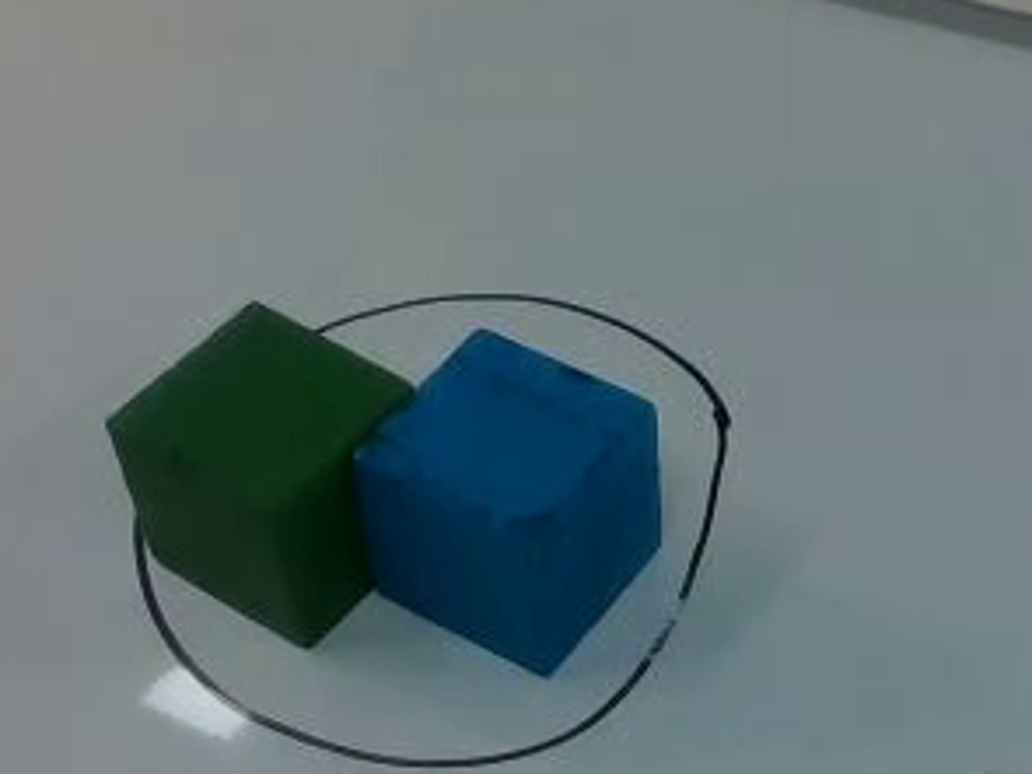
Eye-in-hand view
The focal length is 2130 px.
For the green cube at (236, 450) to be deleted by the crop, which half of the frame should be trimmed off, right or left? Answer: Left
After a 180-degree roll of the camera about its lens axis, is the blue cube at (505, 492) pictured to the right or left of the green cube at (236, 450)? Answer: Left
